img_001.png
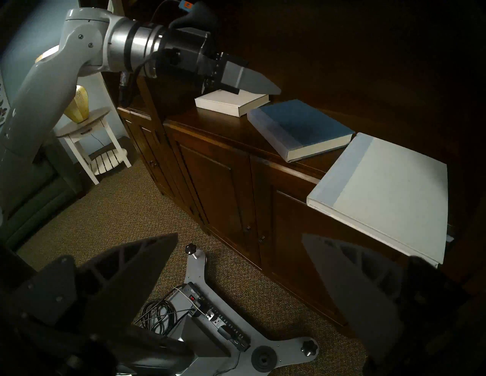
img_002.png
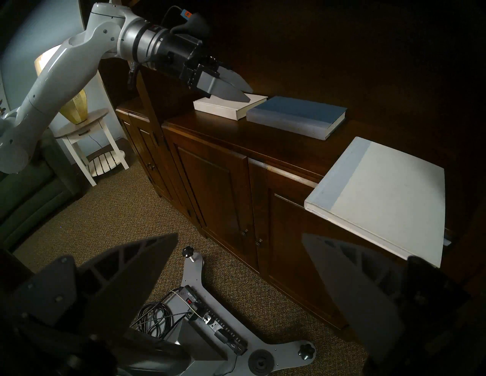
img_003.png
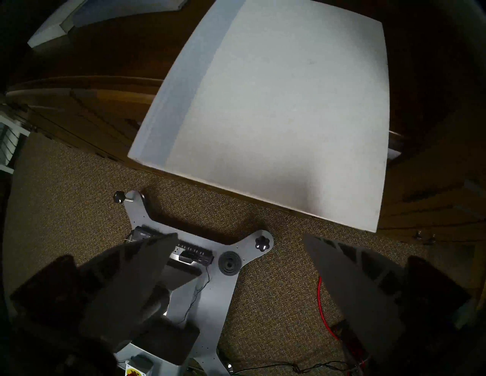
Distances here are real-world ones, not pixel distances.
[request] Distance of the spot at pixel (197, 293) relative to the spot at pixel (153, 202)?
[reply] Somewhere around 51.0 cm.
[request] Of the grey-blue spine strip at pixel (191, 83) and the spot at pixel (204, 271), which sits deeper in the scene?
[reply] It would be the spot at pixel (204, 271).
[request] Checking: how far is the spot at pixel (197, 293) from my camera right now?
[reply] Approximately 74.3 cm.
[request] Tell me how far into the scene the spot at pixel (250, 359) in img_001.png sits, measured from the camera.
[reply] It's roughly 60.3 cm from the lens.
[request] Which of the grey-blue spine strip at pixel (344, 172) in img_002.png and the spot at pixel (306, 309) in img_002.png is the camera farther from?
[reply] That would be the spot at pixel (306, 309) in img_002.png.
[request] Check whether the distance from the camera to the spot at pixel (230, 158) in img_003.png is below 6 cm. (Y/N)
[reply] N
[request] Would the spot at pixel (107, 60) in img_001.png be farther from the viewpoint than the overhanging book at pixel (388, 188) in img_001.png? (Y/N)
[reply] N
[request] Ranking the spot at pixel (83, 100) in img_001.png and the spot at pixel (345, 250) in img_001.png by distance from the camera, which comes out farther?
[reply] The spot at pixel (83, 100) in img_001.png, I'd say.
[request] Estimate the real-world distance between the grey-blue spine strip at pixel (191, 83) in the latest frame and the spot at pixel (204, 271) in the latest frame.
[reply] 77.3 cm
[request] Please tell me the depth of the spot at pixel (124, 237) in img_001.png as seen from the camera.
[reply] Depth: 124.8 cm.
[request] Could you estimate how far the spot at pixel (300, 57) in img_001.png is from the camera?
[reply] Close to 48.5 cm.
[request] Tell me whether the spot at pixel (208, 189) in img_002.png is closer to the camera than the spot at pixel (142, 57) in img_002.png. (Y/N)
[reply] N
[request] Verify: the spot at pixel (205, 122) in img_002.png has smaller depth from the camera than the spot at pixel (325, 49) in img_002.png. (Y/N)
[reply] N
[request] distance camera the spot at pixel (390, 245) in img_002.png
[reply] Estimated at 20.3 cm.
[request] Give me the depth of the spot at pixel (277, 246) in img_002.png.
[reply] The depth is 56.4 cm.
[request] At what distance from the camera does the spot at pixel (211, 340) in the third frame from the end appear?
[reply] I'd estimate 64.0 cm.
